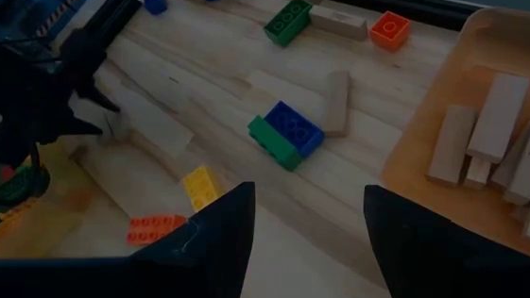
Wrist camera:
If something is placed just right of the orange brick located at [389, 31] in the picture, is it on the side of the orange brick located at [389, 31] that faces the green brick located at [265, 135]?
Options: yes | no
Answer: no
Swiping the tan wooden block located at [490, 139] toward the gripper: right or left, from the camera's view?
Options: right | left
Answer: left
Would the centre of the photo get closer to the orange brick located at [389, 31] if the orange brick located at [389, 31] were nudged slightly leftward?
Options: yes | no
Answer: yes
If the tan wooden block located at [490, 139] should be pushed away from the green brick located at [265, 135], do the fingers go on its left or right side in the camera image?
Options: left | right
Answer: left
To centre the orange tray located at [523, 44] in the frame, would a right or left pan of the camera help?
Options: right | left
Answer: right
